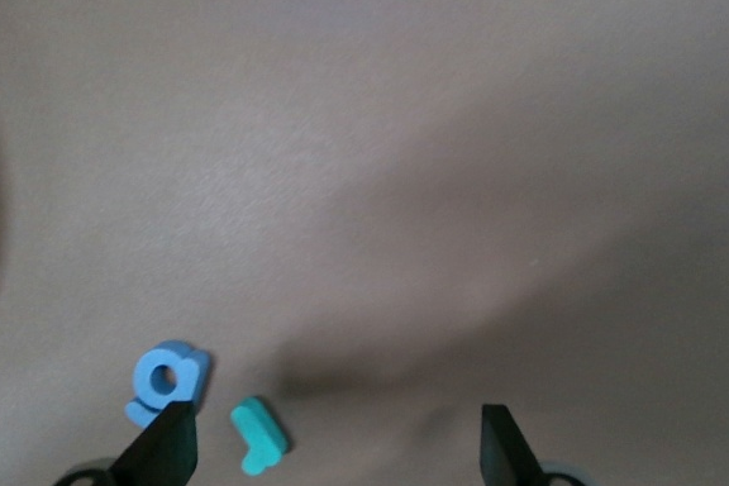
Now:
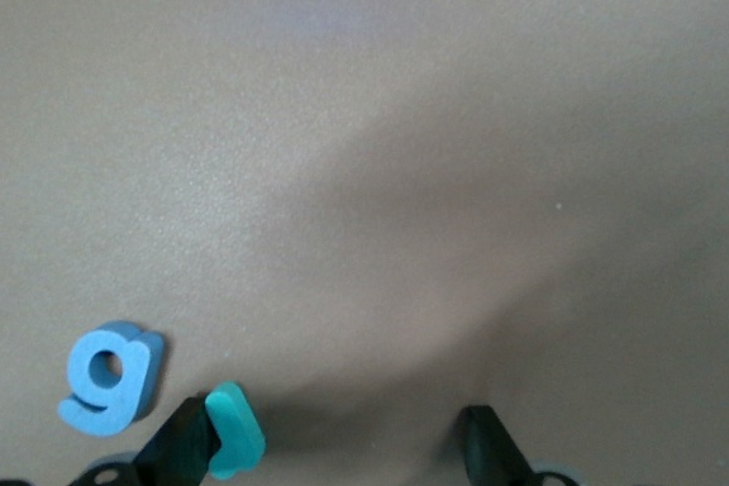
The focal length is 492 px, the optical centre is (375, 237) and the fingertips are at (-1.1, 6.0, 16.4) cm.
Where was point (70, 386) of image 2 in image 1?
[135, 391]
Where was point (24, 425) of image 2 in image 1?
[98, 420]
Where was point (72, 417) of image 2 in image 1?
[136, 416]
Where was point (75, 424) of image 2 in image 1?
[138, 422]
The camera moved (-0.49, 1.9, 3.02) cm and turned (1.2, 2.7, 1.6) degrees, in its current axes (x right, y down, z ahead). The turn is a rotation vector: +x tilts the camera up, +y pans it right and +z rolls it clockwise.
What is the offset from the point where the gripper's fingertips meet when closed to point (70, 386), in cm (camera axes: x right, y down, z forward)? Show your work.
In image 1: (135, 391)
Lens distortion: small
Without the rotation = (135, 391) rotated by (-1.2, -2.7, -1.6) degrees = (109, 414)
Parallax in x = 109 - 70 = 39 px
Pixels from centre = 109 - 375 = -266 px
Depth = (focal length × move right - pixels from centre × move ahead) / parallax = (492 × (-0.49) - (-266) × 3.02) / 39 = (-241.08 - (-803.32)) / 39 = 562.24 / 39 = 14.4 cm
Right of the camera ≈ -9.1 cm
Down from the camera ≈ 4.4 cm
From the fingertips = (right, down, depth) - fingertips = (-9.1, 4.4, 14.4) - (-1.1, 6.0, 16.4) = (-8.0, -1.6, -2.0) cm
Between the fingers? no
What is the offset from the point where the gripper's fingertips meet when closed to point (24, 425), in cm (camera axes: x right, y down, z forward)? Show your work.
In image 1: (98, 420)
Lens distortion: small
Without the rotation = (98, 420) rotated by (-1.2, -2.7, -1.6) degrees = (70, 446)
Parallax in x = 70 - 24 = 46 px
Pixels from centre = 70 - 375 = -305 px
Depth = (focal length × move right - pixels from centre × move ahead) / parallax = (492 × (-0.49) - (-305) × 3.02) / 46 = (-241.08 - (-921.1)) / 46 = 680.02 / 46 = 14.8 cm
Right of the camera ≈ -10.7 cm
Down from the camera ≈ 5.8 cm
From the fingertips = (right, down, depth) - fingertips = (-10.7, 5.8, 14.8) - (-1.1, 6.0, 16.4) = (-9.6, -0.2, -1.6) cm
Between the fingers? no
